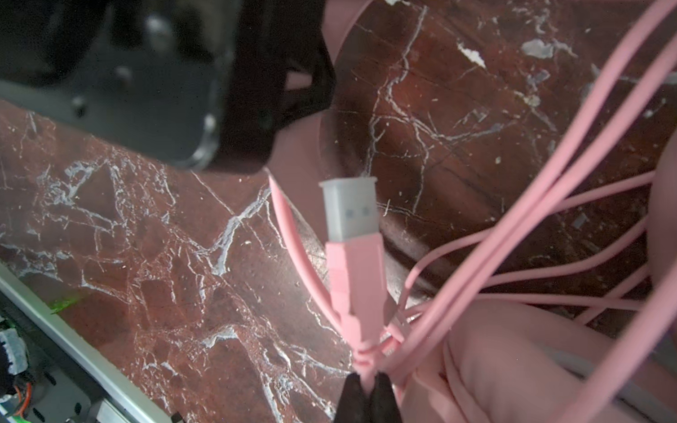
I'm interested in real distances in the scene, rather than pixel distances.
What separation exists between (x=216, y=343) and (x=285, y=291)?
0.069m

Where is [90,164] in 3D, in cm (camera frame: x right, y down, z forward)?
(-18.0, -3.2, 23.9)

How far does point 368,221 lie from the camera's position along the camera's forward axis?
0.083 m

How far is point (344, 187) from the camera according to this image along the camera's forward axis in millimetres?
80

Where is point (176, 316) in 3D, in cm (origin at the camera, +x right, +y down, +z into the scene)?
(-11.4, 7.0, 22.6)

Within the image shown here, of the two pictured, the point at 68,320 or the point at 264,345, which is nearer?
the point at 264,345

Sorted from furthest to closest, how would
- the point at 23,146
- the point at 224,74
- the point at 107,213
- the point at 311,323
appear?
the point at 23,146
the point at 107,213
the point at 311,323
the point at 224,74

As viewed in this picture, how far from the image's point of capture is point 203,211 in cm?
20.6

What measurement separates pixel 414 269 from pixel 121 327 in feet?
0.760

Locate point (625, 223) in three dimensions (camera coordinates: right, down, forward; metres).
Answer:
(0.127, 0.005, 0.123)

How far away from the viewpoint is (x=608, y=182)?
0.124 metres

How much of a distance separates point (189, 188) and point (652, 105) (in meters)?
0.248

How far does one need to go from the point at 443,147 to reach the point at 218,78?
12.6 cm

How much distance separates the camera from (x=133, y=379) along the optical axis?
0.822 ft

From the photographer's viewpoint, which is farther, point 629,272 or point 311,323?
point 311,323

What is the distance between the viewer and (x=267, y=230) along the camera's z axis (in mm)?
191

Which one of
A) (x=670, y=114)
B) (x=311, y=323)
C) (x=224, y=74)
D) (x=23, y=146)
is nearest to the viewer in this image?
(x=224, y=74)

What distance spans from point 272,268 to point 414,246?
89 mm

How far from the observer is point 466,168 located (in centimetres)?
14.5

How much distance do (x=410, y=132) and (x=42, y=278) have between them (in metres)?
0.322

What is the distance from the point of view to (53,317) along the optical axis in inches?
10.85

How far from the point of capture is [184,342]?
0.742 ft

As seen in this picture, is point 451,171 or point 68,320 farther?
point 68,320
